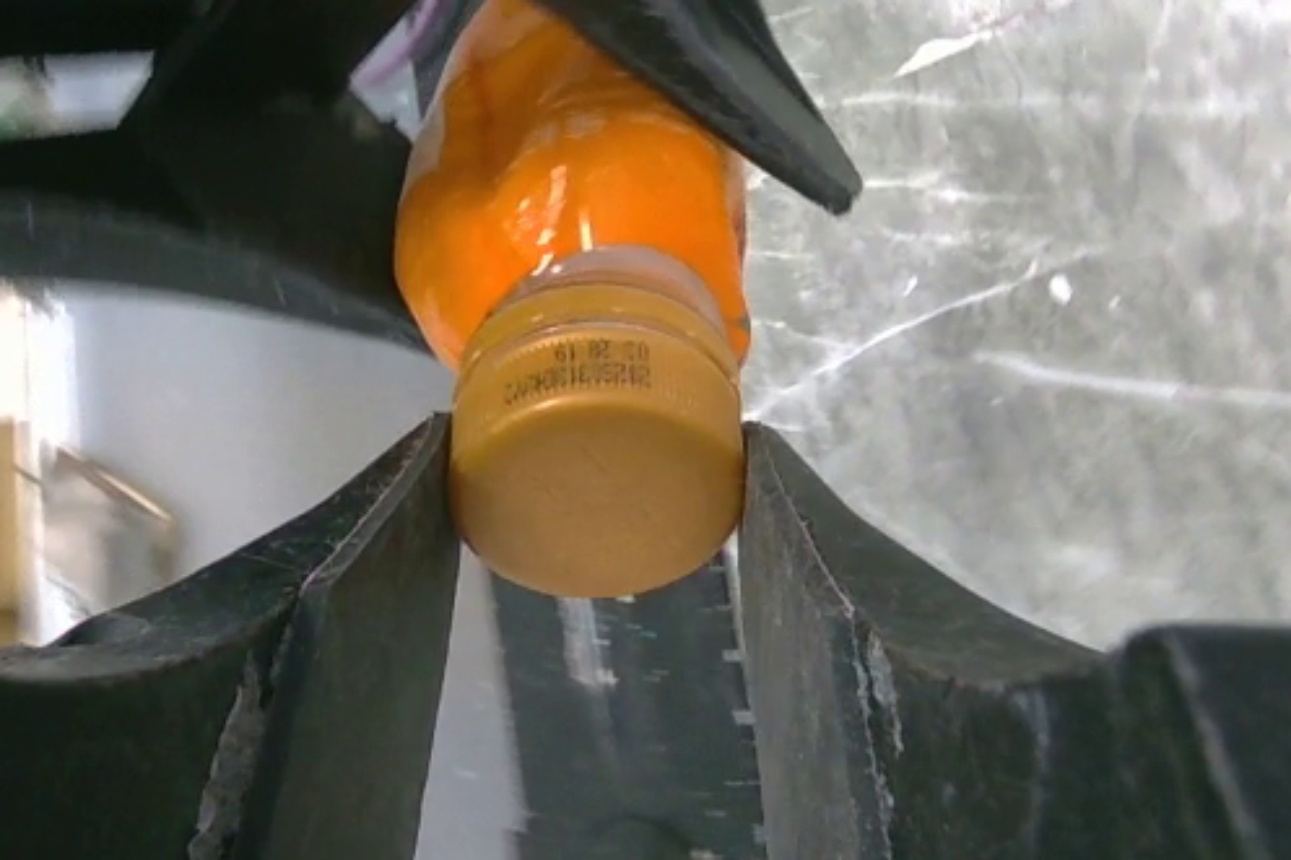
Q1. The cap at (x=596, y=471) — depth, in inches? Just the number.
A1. 5.0

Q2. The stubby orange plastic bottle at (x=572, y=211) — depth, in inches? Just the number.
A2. 5.7

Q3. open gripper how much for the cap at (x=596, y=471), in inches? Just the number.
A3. 1.4

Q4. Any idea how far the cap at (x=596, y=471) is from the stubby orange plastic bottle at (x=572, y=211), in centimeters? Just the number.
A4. 3.9

